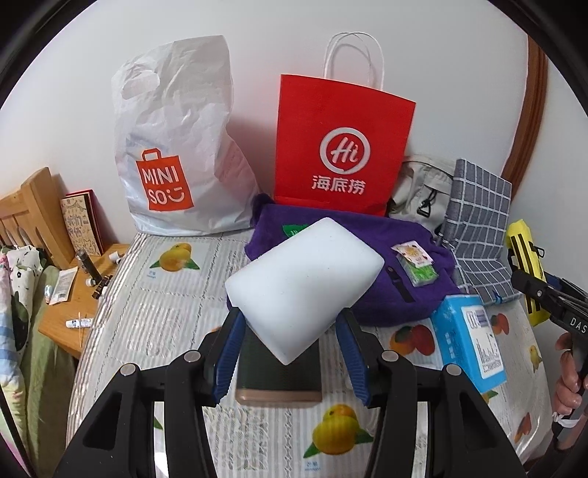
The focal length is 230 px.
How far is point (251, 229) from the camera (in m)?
0.413
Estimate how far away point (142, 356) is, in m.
0.225
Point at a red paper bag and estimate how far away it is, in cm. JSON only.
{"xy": [341, 135], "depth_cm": 31.8}
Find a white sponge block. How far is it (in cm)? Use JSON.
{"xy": [290, 294], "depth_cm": 11.2}
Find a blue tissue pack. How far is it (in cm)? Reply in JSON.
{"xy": [466, 341], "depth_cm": 21.8}
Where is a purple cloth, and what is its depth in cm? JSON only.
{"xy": [382, 306], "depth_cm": 27.9}
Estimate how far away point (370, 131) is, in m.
0.310
